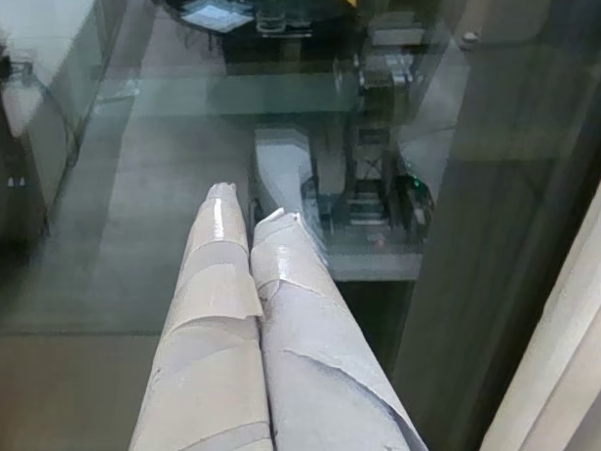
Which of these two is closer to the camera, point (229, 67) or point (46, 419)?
point (229, 67)

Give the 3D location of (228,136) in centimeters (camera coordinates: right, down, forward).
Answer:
(-8.3, -9.9, 72.9)

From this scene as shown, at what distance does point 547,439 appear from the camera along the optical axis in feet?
2.986

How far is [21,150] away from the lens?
0.712m

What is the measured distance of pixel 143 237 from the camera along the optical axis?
0.808 metres

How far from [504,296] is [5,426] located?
2.778 feet

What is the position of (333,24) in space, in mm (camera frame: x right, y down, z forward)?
(28, -196, 661)

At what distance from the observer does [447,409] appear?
1.067 m

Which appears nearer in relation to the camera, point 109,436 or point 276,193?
point 276,193

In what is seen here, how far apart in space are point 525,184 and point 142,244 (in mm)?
464

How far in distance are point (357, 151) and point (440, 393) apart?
18.93 inches

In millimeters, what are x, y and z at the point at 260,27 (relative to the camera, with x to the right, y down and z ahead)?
(-43, -195, 656)

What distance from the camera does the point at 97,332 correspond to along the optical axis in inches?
35.82

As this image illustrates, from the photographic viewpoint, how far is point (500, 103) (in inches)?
28.44

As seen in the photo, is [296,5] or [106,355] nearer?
[296,5]

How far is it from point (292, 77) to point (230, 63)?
0.066 m

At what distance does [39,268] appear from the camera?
2.700 feet

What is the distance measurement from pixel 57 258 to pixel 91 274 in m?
0.052

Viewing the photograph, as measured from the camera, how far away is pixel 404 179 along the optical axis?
0.779 meters

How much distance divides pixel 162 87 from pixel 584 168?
18.52 inches

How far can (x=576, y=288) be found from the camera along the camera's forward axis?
81.2cm
